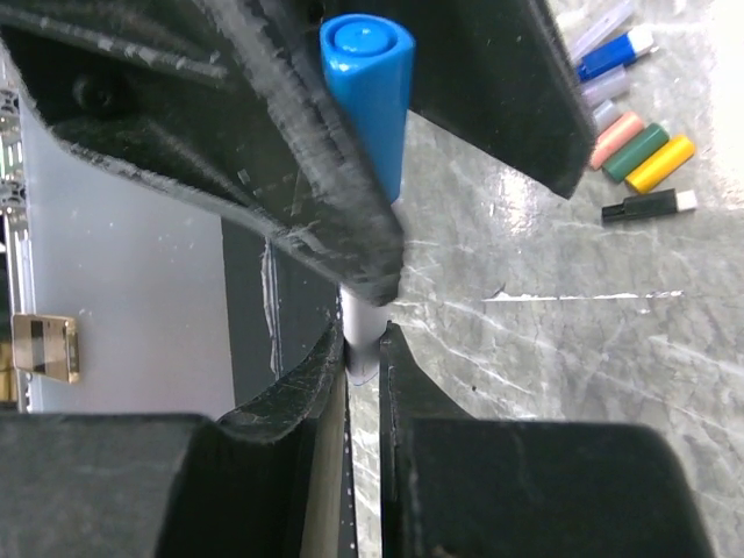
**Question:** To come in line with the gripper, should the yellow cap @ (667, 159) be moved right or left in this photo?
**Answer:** left

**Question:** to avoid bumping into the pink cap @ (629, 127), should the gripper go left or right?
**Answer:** left

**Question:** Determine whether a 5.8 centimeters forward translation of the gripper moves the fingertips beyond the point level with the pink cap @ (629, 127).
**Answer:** No

